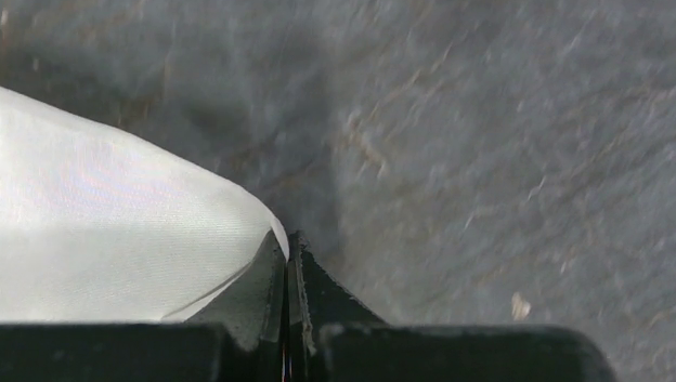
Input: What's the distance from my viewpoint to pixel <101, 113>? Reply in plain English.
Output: Depth: 13.4 cm.
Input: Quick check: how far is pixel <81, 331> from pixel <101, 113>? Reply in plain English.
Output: Around 11.9 cm.
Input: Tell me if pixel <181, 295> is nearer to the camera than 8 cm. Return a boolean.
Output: False
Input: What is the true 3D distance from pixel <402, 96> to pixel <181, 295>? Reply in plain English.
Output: ~9.6 cm
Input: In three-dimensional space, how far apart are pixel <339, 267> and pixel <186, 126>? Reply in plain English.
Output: About 6.9 cm apart.
